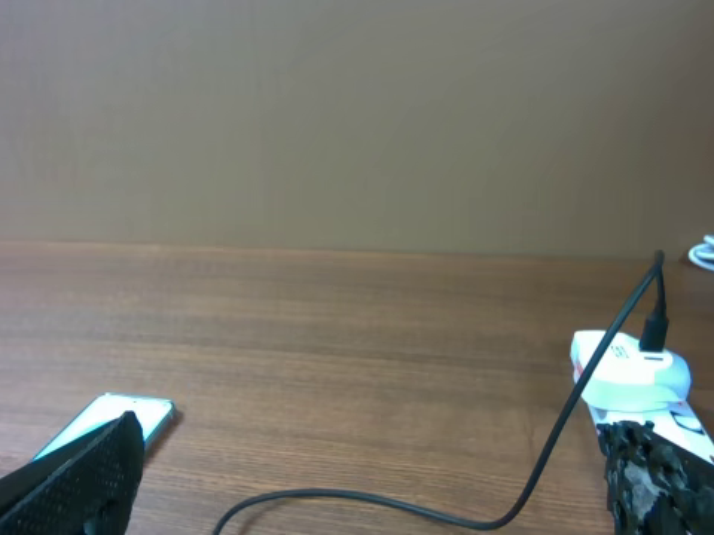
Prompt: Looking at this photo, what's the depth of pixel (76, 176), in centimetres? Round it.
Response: 67 centimetres

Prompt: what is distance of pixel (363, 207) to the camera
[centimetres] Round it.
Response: 63 centimetres

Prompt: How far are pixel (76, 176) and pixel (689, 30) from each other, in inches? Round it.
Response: 30 inches

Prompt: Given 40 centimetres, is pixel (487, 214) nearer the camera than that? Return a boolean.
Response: false

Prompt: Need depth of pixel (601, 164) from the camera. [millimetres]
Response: 562 millimetres

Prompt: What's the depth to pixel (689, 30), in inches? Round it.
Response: 19 inches

